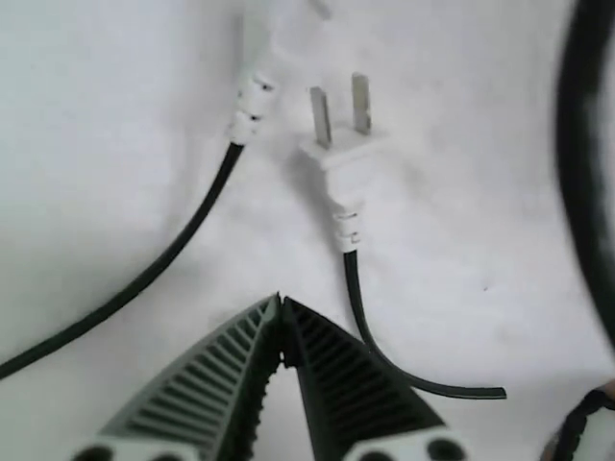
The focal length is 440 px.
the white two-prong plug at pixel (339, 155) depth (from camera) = 4.7 inches
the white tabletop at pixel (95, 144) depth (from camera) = 4.1 inches
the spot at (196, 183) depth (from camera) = 4.5 inches
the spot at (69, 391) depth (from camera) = 5.7 inches
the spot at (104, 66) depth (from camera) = 3.7 inches
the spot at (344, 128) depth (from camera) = 4.6 inches
